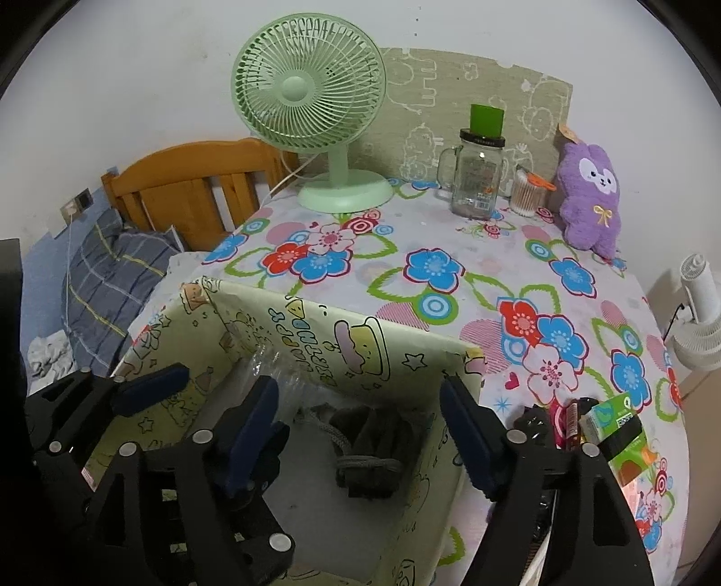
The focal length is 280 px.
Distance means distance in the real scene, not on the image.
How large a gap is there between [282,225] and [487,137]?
0.343m

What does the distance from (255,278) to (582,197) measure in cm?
52.4

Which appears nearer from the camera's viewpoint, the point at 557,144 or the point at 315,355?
the point at 315,355

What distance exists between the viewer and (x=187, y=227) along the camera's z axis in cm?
76.9

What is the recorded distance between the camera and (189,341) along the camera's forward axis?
17.7 centimetres

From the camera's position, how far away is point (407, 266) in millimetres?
328

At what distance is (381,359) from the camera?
0.504 feet

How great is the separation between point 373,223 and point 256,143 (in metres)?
0.366

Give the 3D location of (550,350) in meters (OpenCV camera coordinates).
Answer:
(0.197, 0.042, 0.232)

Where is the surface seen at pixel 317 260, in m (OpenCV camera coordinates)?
(-0.052, -0.061, 0.345)

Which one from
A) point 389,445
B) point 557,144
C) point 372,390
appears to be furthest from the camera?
point 557,144

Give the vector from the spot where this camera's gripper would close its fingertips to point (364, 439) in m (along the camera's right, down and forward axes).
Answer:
(0.003, 0.040, 0.020)

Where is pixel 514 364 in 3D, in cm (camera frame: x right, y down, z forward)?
(14.6, 5.2, 22.6)

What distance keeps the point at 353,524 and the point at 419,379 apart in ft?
0.355

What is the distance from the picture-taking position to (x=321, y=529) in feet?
0.457

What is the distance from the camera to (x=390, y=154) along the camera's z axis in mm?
503

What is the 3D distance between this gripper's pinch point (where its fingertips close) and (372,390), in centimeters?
5.1

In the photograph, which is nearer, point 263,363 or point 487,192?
point 263,363

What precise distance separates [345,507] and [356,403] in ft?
0.253

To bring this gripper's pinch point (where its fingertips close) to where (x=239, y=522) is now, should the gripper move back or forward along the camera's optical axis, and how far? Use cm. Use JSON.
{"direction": "back", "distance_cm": 6.4}

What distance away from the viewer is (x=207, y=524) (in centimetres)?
4.1

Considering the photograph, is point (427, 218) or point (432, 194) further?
point (432, 194)

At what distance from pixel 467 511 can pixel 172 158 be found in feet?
3.107

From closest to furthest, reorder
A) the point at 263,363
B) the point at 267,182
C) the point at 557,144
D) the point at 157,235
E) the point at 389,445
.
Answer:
the point at 389,445 < the point at 263,363 < the point at 557,144 < the point at 267,182 < the point at 157,235

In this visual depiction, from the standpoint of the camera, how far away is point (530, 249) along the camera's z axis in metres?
0.349

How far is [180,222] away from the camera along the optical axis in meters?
0.759

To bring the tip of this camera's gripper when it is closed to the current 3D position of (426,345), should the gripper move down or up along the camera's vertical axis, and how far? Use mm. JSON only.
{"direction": "up", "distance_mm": 18}
